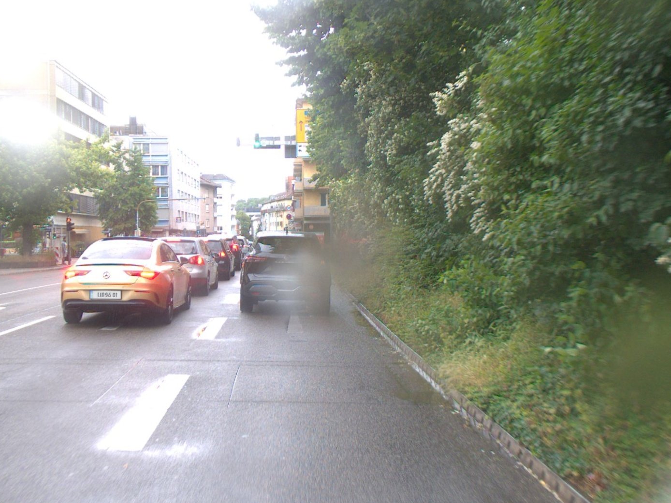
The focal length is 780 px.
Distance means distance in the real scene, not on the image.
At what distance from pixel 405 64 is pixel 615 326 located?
6.59 meters

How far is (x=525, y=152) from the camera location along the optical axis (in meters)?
6.50

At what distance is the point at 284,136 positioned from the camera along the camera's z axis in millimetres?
50353

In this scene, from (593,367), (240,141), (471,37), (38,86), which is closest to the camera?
(593,367)

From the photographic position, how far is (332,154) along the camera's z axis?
105 feet

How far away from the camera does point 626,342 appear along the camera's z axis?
5585 millimetres

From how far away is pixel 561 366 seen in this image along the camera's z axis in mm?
5377

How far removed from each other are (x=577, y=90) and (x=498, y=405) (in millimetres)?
2459

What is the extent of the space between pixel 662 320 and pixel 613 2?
1974 millimetres

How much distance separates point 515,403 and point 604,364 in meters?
1.26

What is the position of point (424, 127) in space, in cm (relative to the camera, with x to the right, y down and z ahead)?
(132, -176, 1169)

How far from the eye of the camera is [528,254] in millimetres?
6224

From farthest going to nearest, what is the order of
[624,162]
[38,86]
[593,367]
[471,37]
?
[38,86], [471,37], [624,162], [593,367]

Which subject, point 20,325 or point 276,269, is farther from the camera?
point 276,269

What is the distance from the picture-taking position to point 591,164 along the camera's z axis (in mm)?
5596

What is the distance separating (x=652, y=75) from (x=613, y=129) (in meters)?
0.46

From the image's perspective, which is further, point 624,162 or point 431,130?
point 431,130

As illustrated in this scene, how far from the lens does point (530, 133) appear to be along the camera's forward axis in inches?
241

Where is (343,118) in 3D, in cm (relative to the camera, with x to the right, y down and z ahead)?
(19, -294, 1811)

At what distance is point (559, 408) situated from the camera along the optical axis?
17.1 feet

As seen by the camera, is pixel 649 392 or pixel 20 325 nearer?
pixel 649 392

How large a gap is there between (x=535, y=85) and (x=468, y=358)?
3.03 metres

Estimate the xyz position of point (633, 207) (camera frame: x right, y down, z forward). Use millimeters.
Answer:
(1893, -272, 5062)
